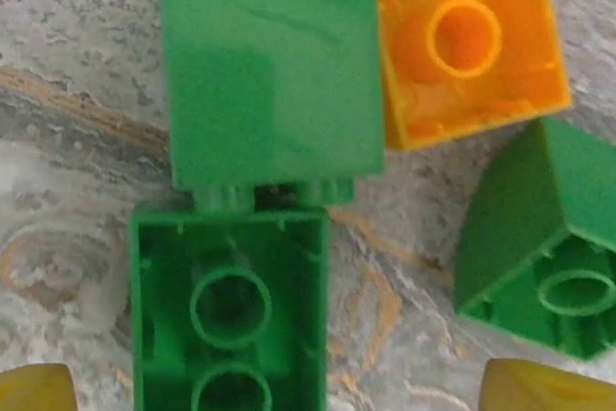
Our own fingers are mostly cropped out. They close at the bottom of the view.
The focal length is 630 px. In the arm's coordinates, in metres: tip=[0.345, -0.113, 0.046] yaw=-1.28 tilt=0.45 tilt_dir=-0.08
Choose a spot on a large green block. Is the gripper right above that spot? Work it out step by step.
Large green block: pixel (228, 295)
Going straight down, the gripper lands at: (262, 371)
Error right in the picture: about -0.005 m
Error up in the picture: about 0.012 m
Picture right, in the arm's axes = (cos(yaw), sin(yaw)) = (cos(-1.28), sin(-1.28)) = (0.287, -0.958)
Picture up, in the arm's axes = (-sin(yaw), cos(yaw)) = (0.958, 0.287)
Move = error right * picture right + error up * picture up = -0.005 * (0.287, -0.958) + 0.012 * (0.958, 0.287) = (0.010, 0.008) m
Target = tip + move = (0.345, -0.113) + (0.010, 0.008) = (0.355, -0.105) m
Length of the move = sqrt(0.010^2 + 0.008^2) = 0.013 m
Lined up (within 0.02 m)? 0.013 < 0.02, so yes
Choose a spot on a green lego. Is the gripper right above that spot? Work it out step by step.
Green lego: pixel (581, 252)
Going straight down, the gripper lands at: (262, 371)
Error right in the picture: about 0.056 m
Error up in the picture: about 0.019 m
Picture right, in the arm's axes = (cos(yaw), sin(yaw)) = (cos(-1.28), sin(-1.28)) = (0.287, -0.958)
Picture up, in the arm's axes = (-sin(yaw), cos(yaw)) = (0.958, 0.287)
Move = error right * picture right + error up * picture up = 0.056 * (0.287, -0.958) + 0.019 * (0.958, 0.287) = (0.034, -0.048) m
Target = tip + move = (0.345, -0.113) + (0.034, -0.048) = (0.379, -0.161) m
Length of the move = sqrt(0.034^2 + (-0.048)^2) = 0.059 m
Lined up (within 0.02 m)? 0.059 >= 0.02, so no
